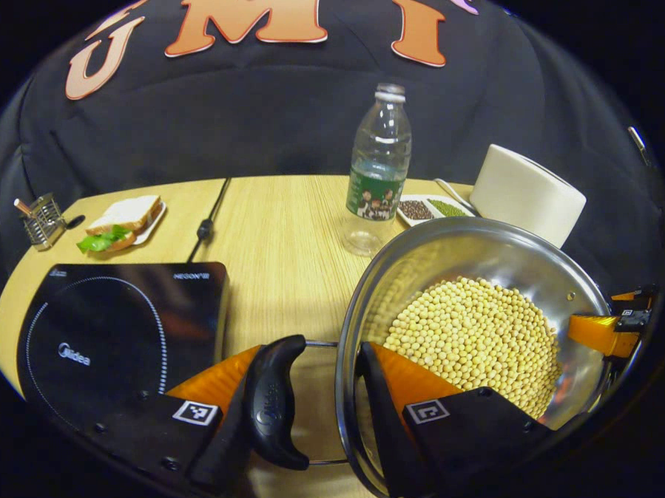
Can you tell if the surface at (464,142) is closer to the camera than the steel pot near (464,232)? Return a boolean. -> false
Based on this photo, what's the distance between the plate near (149,230) and the steel pot near (464,232)? [centimeters] No need to be exact. -> about 41 centimetres
Please determine whether the plate near (149,230) is closer to the camera than the surface at (321,323). Return a boolean. -> false
What distance separates the surface at (159,138) from the camera? [centimeters] No need to be exact. -> about 36 centimetres
How far is the surface at (159,138) to the surface at (464,142)? [centimeters] No need to be exact. -> about 72 centimetres
depth from camera for the surface at (363,74)
[centimeters] No need to be exact. -> about 33 centimetres
